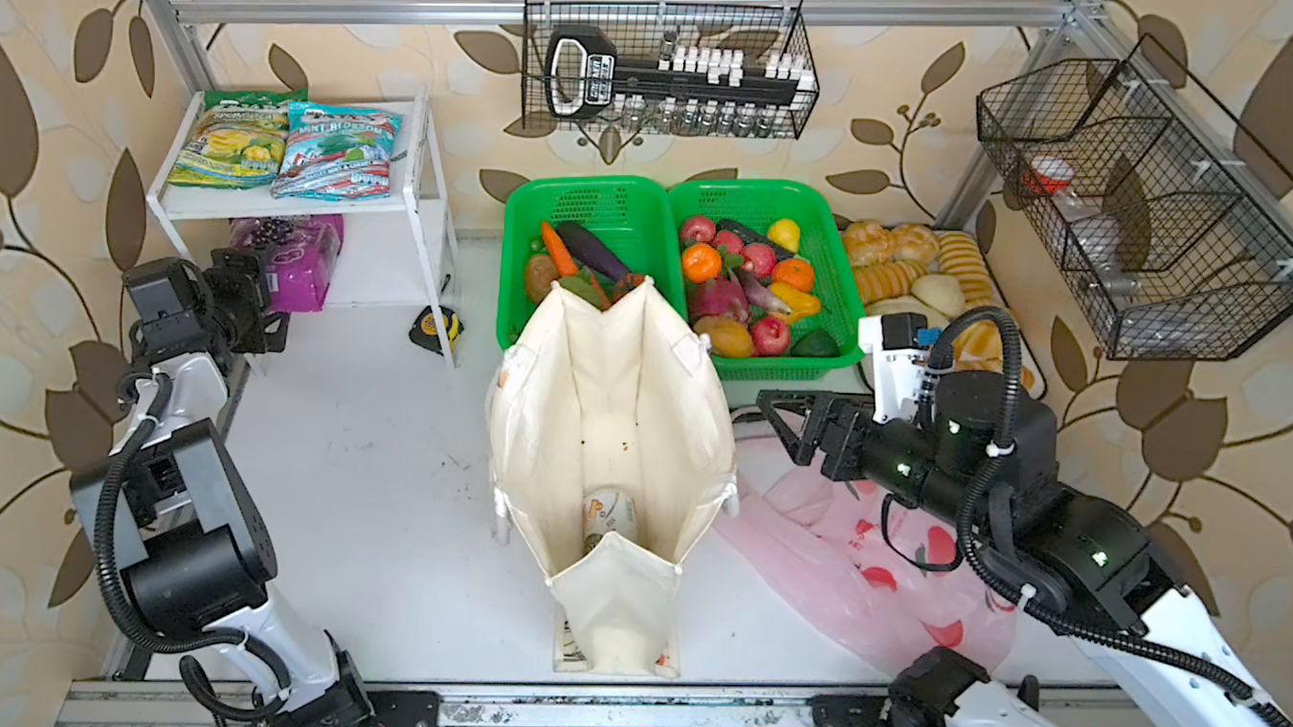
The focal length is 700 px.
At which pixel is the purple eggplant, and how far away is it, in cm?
(583, 242), 116.0 cm
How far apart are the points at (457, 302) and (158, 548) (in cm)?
68.5
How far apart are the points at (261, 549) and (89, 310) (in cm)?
46.5
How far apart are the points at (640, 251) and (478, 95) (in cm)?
36.4
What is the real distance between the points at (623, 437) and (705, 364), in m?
0.276
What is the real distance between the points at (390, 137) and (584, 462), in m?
0.486
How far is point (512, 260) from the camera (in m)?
1.073
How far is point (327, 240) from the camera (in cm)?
93.7
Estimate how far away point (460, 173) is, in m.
1.175
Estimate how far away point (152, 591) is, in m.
0.465
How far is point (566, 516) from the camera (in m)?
0.857
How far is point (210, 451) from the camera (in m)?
0.490
